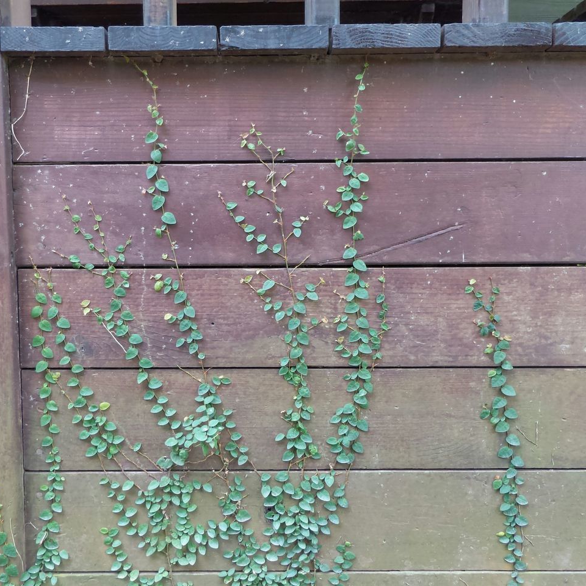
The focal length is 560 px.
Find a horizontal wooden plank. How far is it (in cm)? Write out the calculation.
Pixel: (385, 38)
Endpoints: (332, 39), (440, 38)
Size in the image = √((440 - 332)² + (39 - 38)²) = 108 px
Actual size ≈ 14.0 cm
Depth = focal length · actual size / size in the image = 560 · 14.0 / 108 = 72.6 cm
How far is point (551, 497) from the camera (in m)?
0.782
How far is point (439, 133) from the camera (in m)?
0.768
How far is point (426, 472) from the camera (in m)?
0.786
